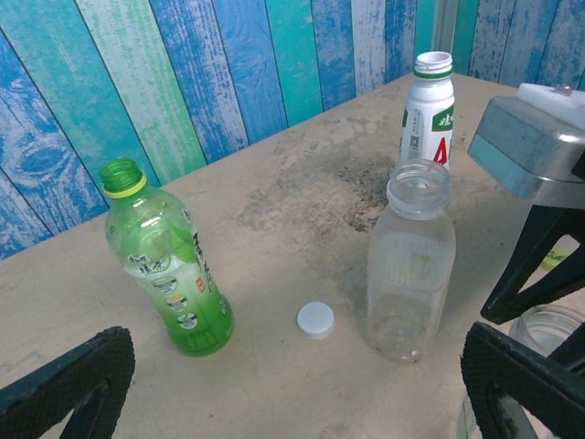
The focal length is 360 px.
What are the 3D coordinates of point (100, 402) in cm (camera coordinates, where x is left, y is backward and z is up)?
(4.5, -8.2, -4.2)

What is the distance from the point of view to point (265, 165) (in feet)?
2.08

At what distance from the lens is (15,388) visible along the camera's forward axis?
65 mm

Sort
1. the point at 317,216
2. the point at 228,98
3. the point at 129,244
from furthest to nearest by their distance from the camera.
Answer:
the point at 228,98
the point at 317,216
the point at 129,244

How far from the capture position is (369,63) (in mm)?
800

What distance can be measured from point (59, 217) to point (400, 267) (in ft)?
1.85

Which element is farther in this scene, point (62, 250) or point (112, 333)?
point (62, 250)

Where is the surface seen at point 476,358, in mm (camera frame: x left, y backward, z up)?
(-45, -87, -34)

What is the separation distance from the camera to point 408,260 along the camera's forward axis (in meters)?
0.25

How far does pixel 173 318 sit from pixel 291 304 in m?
0.13

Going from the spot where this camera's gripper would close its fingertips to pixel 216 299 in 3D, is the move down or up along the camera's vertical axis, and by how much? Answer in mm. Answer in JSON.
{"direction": "down", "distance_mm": 45}

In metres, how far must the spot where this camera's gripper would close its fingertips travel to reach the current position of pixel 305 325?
0.29

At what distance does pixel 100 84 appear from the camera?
0.53 metres

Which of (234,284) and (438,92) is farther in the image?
(234,284)

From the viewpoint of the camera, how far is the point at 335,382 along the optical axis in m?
0.33

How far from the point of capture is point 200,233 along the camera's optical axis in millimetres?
523

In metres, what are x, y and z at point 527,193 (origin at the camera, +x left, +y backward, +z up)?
(-0.073, -0.111, 0.008)

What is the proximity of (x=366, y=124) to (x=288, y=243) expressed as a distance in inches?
13.47

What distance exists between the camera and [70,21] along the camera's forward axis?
476 mm

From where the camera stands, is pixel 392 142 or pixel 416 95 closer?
pixel 416 95

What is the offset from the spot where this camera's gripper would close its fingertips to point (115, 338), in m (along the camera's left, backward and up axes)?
(0.046, 0.006, 0.003)

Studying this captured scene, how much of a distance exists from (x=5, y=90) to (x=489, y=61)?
0.93 meters

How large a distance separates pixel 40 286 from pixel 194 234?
1.086 ft

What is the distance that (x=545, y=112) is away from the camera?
0.11m

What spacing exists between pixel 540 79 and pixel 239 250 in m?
0.73

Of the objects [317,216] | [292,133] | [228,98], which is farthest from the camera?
[292,133]

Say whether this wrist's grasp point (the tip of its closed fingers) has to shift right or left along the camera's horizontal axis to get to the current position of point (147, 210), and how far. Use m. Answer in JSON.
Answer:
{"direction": "left", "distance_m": 0.109}
